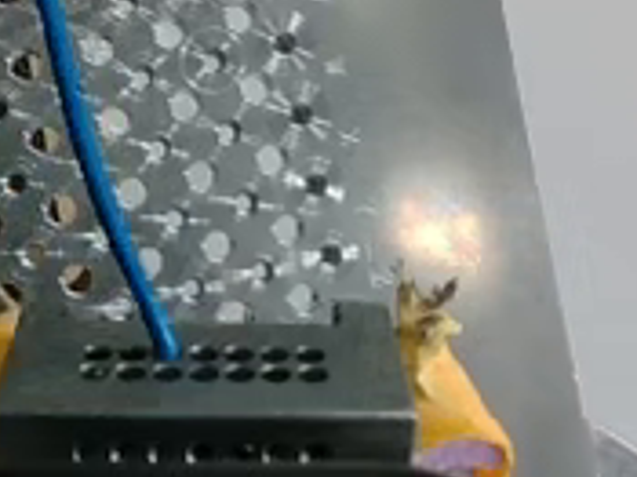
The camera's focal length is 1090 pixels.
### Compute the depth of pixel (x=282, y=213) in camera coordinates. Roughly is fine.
13 in

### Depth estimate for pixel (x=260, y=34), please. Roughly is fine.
13 in

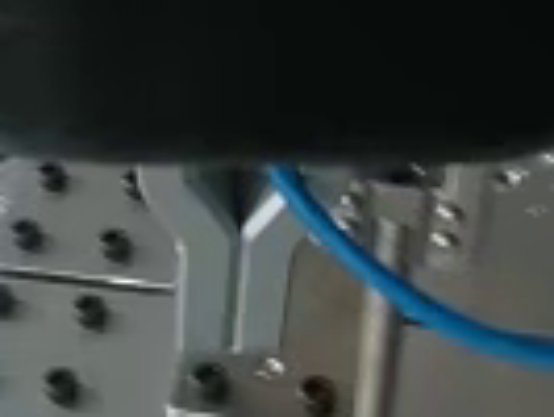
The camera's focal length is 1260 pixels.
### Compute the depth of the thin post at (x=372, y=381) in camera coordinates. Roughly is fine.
11 in

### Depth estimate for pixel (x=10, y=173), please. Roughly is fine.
18 in

